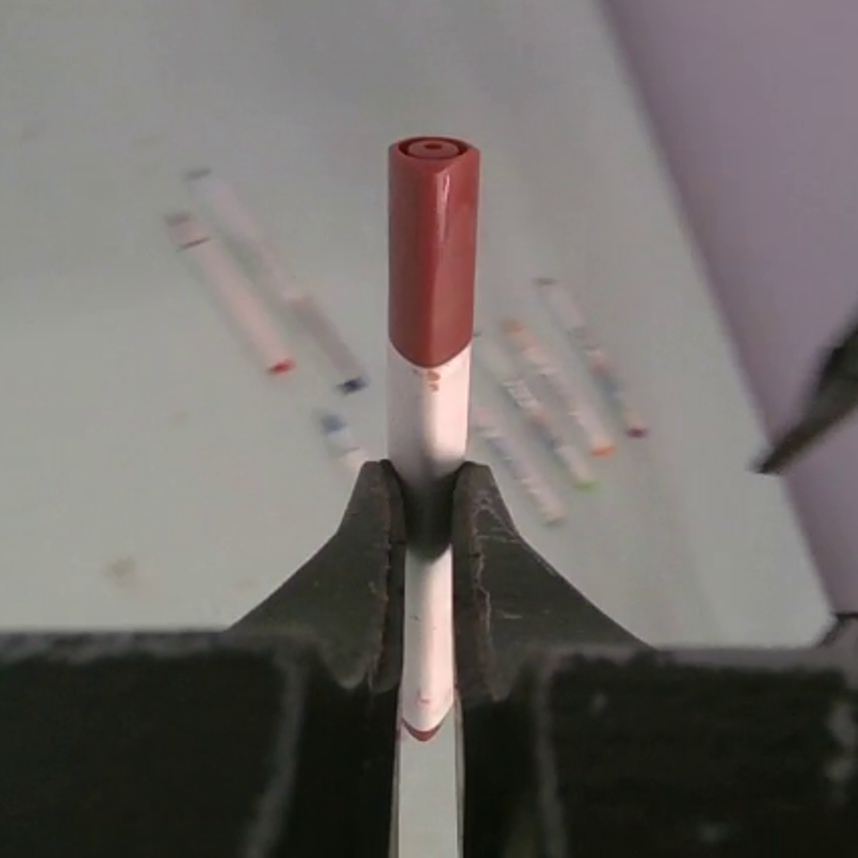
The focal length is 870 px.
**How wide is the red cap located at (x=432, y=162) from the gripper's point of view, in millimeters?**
About 12 millimeters.

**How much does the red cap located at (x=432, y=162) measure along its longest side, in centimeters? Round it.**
About 3 centimeters.

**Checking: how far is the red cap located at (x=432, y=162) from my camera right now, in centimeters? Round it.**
About 12 centimeters.

